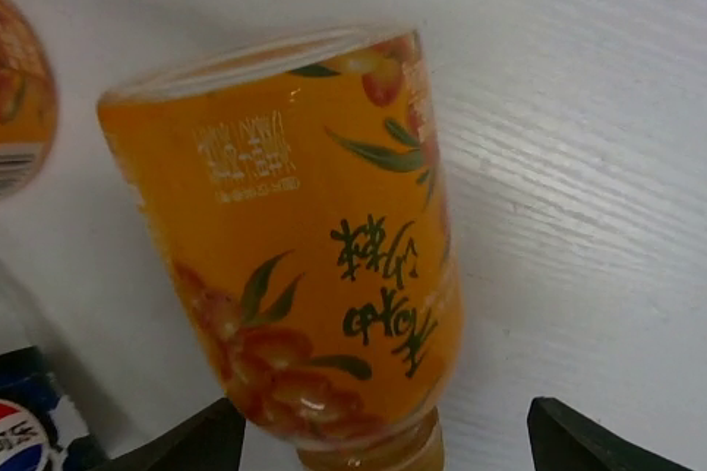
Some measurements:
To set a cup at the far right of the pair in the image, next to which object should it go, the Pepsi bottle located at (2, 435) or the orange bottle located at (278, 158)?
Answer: The orange bottle
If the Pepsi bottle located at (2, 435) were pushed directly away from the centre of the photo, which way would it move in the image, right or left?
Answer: Left
